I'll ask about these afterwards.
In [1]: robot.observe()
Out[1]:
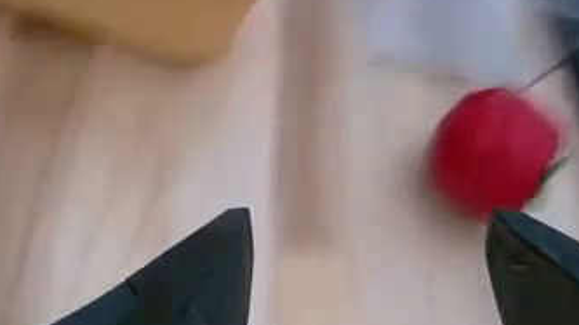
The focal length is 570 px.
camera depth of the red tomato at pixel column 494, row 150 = 266 mm
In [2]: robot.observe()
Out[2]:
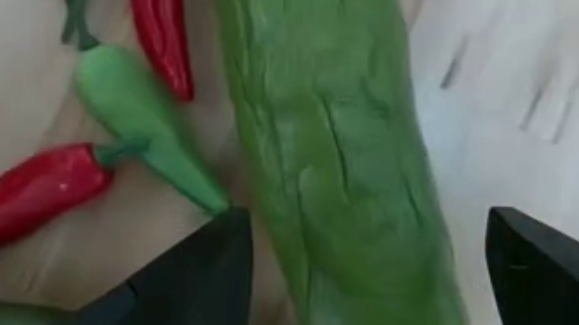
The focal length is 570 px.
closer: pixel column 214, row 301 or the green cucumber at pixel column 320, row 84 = pixel column 214, row 301
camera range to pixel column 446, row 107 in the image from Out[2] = 159 mm
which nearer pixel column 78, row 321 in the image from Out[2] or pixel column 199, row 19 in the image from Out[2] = pixel column 78, row 321 in the image from Out[2]
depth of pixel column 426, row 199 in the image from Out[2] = 123 mm
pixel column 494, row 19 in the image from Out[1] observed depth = 418 mm
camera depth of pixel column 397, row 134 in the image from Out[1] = 324 mm
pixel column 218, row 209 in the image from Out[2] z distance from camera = 144 mm
